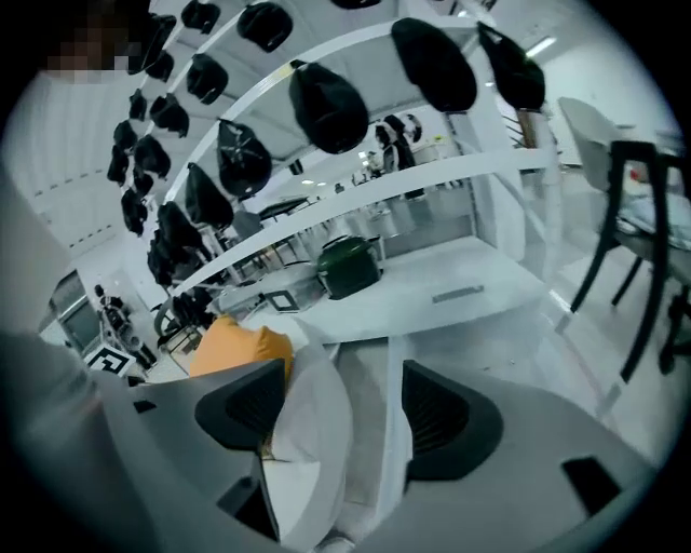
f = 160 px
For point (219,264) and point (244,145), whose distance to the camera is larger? point (219,264)
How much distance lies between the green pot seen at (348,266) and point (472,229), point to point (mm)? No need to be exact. 804 millimeters
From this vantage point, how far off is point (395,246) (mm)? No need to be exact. 996 millimeters
